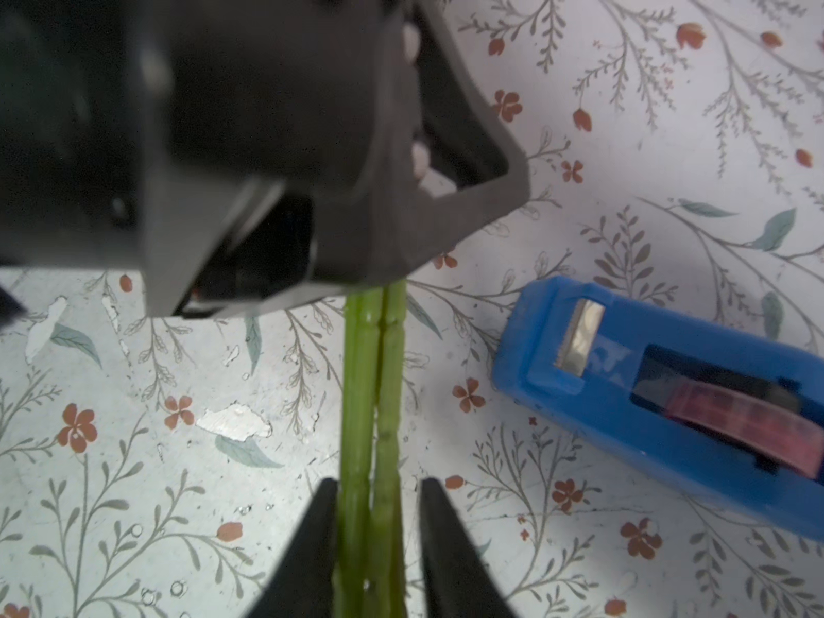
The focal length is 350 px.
L/R offset to the blue tape dispenser seen at column 746, row 421 from the tips?
A. 11.1 centimeters to the right B. 11.1 centimeters to the left
A

Relative to the claw's center line in the wrist camera, how far up or down is the blue tape dispenser seen at column 746, row 421?
1.0 centimeters up

What is the remaining forward travel for the fingers to reach the blue tape dispenser seen at column 746, row 421?
1.7 centimeters

